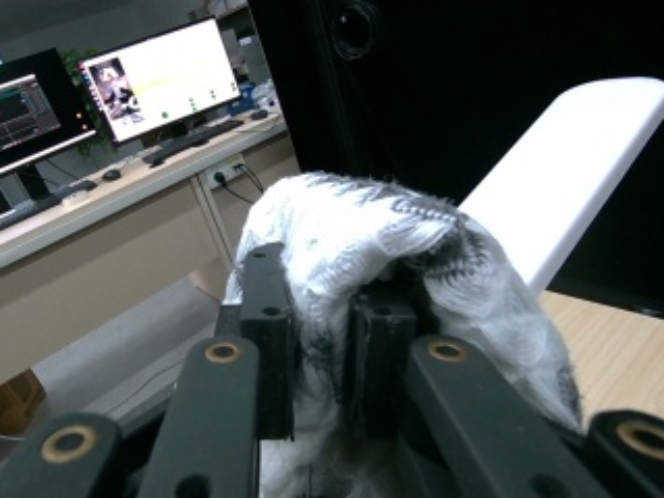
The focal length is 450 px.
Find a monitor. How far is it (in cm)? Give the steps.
Location: (156, 79)
Opposite edges: (95, 104), (226, 55)
Span in the image = sqrt((226 - 95)**2 + (104 - 55)**2) = 140 px
True span ~ 58.9 cm
Depth = focal length * true span / span in the image = 450 * 58.9 / 140 = 189.3 cm
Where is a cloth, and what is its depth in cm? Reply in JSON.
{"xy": [409, 223], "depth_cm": 8.0}
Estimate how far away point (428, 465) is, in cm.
6.9
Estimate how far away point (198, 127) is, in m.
2.023
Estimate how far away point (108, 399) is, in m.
1.805
